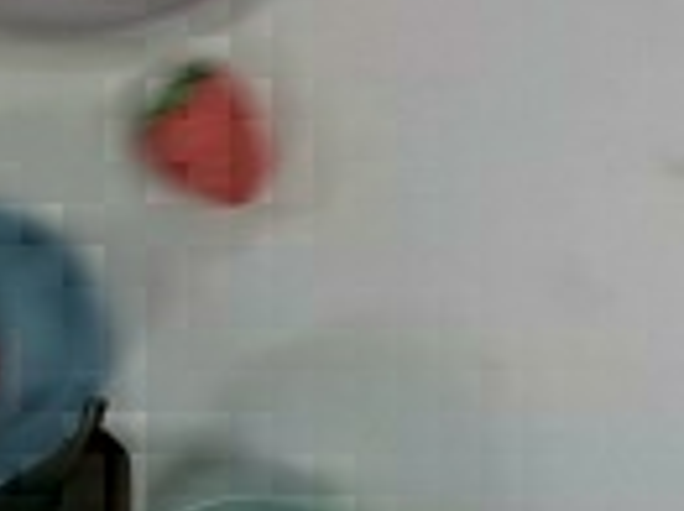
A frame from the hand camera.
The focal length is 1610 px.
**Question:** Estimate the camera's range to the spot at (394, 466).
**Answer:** 62.8 cm

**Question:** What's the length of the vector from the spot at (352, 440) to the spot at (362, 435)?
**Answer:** 0.4 cm

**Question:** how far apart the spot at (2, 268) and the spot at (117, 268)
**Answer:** 4.4 cm

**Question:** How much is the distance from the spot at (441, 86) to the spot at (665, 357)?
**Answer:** 13.5 cm

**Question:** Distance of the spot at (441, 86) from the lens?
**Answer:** 62.5 cm

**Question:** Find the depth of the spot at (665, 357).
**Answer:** 63.5 cm

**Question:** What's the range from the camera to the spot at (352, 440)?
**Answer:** 62.6 cm

